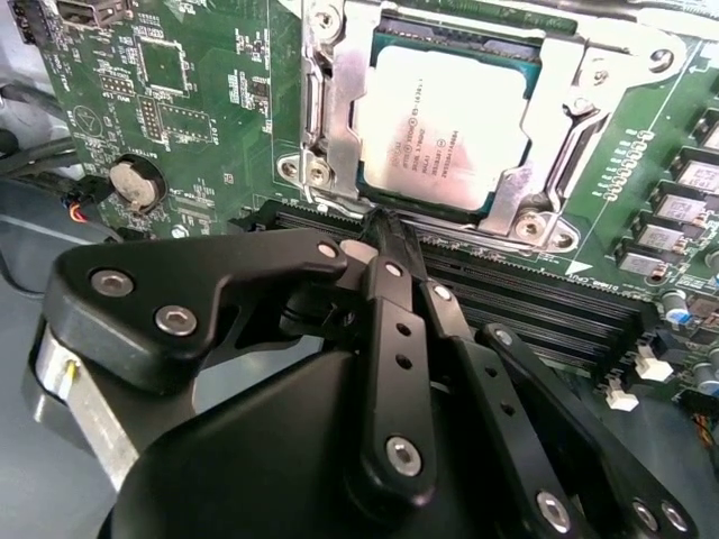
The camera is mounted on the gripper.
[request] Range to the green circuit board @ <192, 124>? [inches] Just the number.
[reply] 6.2
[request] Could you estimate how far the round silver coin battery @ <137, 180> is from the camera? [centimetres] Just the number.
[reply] 17.6
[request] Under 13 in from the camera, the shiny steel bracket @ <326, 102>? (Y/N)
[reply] Y
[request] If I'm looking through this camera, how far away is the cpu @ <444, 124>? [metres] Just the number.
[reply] 0.123
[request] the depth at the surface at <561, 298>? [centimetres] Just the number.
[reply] 15.6
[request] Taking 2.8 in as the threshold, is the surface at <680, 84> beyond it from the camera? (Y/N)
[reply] Y
